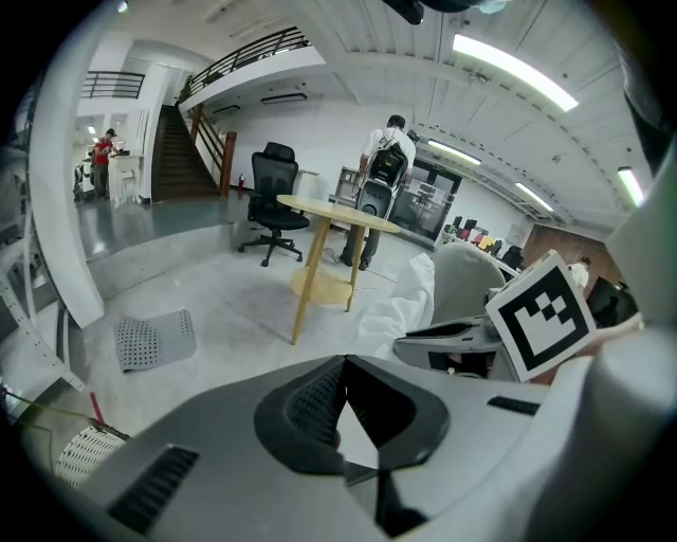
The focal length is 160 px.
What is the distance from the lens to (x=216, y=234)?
1.276 meters

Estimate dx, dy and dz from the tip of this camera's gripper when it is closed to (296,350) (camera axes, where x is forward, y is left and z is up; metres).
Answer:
(0.703, 0.253, -0.360)

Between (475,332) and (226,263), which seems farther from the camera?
(226,263)

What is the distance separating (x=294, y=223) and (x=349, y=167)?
2.251 m

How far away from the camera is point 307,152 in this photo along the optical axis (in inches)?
115.37

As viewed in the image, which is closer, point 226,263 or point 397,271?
point 226,263

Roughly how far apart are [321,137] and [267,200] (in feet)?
8.071

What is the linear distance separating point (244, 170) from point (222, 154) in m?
1.321

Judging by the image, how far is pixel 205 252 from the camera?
4.029 ft

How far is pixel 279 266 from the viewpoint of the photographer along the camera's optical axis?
4.952 ft

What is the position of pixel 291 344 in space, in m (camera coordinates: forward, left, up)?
(0.838, 0.281, -0.388)

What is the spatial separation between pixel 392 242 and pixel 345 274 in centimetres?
264.7

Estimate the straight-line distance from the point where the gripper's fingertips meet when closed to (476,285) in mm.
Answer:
402

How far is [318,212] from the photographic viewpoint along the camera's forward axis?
0.485 m

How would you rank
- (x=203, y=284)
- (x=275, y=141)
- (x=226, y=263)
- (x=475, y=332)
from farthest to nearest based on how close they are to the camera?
(x=275, y=141) → (x=226, y=263) → (x=203, y=284) → (x=475, y=332)

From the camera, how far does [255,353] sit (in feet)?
2.365

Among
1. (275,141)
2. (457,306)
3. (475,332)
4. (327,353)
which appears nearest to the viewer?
(475,332)

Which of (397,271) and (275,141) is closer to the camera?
(397,271)

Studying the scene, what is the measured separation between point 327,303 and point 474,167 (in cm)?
520.5

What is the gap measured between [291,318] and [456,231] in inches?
179.53

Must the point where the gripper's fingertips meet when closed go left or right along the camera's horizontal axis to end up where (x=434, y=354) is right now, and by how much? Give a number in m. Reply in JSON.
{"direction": "right", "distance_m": 0.087}

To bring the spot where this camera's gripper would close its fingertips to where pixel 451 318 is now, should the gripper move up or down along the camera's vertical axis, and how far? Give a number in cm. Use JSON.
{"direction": "down", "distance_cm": 5.7}

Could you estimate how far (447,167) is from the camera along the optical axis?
3555mm

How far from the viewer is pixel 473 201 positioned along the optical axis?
382.3cm

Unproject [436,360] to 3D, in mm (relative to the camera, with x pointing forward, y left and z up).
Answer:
(139, -98, -87)

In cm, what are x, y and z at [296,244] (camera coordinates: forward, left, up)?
(211.5, 60.9, 43.4)

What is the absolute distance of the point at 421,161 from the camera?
13.510 ft
